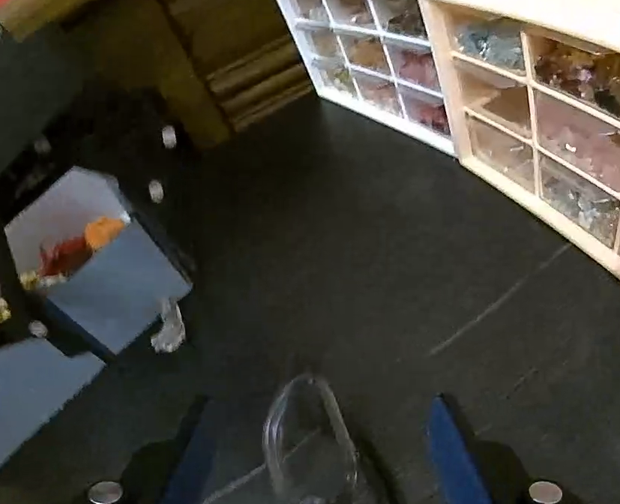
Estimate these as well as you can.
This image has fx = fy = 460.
> From the camera, how far is the surface at (30, 391)?
A. 24 centimeters B. 11 centimeters C. 51 centimeters D. 5 centimeters
A.
> depth of the surface at (507, 461)
A. 6 centimeters B. 8 centimeters
B.
> Need the closer of the surface at (7, 400) and the surface at (524, 339) to the camera.
A. the surface at (524, 339) B. the surface at (7, 400)
A.
> At what distance from the camera does the surface at (414, 146) appear?
A. 64 centimeters B. 30 centimeters
B.
> Estimate depth: the surface at (121, 178).
A. 36 centimeters B. 12 centimeters C. 21 centimeters
C.
> Quick one: depth of the surface at (197, 305)?
A. 85 centimeters B. 48 centimeters C. 150 centimeters D. 27 centimeters
D.
> How much distance lies between the surface at (524, 339) and the surface at (414, 146), point to point?
A. 16 centimeters B. 8 centimeters
A.
